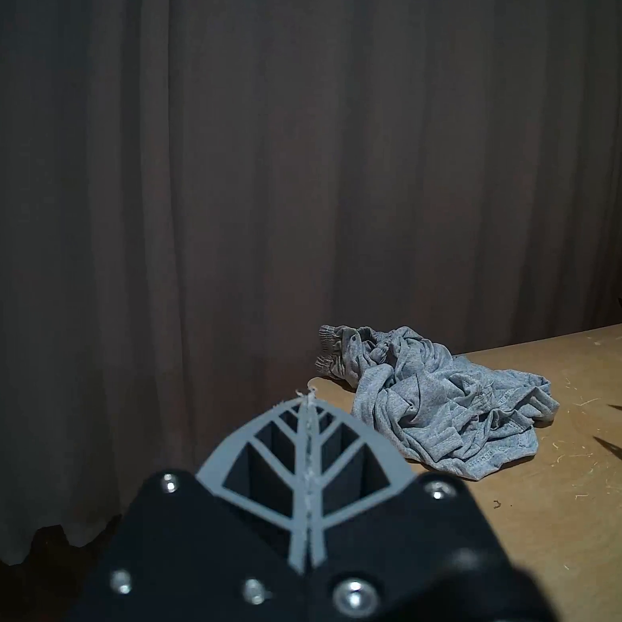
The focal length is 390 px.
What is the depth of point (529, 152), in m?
1.08
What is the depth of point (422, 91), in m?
0.98
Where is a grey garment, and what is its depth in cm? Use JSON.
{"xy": [462, 418], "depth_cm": 31.9}
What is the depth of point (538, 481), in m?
0.28
